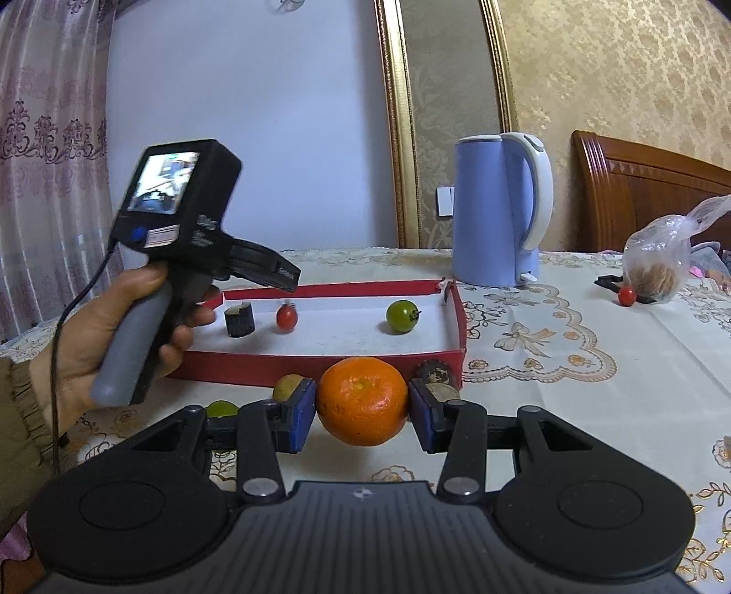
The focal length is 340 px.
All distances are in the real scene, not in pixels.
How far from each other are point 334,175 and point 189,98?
69.5 cm

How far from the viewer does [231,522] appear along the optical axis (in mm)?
47

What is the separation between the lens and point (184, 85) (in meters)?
1.019

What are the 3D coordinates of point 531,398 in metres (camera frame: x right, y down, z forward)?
(0.130, 0.071, 0.232)

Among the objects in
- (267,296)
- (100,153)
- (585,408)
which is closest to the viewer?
(585,408)

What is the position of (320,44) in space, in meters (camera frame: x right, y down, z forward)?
(-0.146, -0.924, 0.946)

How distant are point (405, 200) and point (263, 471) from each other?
1.018 m

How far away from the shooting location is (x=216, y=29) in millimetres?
934

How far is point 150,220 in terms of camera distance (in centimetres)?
18.2

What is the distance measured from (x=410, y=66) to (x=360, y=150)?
33.9 cm

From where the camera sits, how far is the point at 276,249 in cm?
119.9

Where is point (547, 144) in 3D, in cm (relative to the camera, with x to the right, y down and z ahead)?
(62.8, -54.4, 94.2)

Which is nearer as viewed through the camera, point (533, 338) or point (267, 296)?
point (533, 338)

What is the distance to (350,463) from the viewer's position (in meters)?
0.196

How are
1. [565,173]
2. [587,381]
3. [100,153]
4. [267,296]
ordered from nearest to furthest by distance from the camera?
1. [587,381]
2. [267,296]
3. [565,173]
4. [100,153]

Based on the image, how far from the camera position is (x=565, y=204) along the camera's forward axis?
3.258 feet

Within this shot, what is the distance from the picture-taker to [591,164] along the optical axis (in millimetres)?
862

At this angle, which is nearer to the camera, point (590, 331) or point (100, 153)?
point (590, 331)

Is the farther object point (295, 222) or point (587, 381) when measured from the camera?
point (295, 222)

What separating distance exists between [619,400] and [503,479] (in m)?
0.135

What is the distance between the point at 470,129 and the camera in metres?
0.926

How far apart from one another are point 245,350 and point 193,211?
204 mm

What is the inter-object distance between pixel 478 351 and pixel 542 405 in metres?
0.098
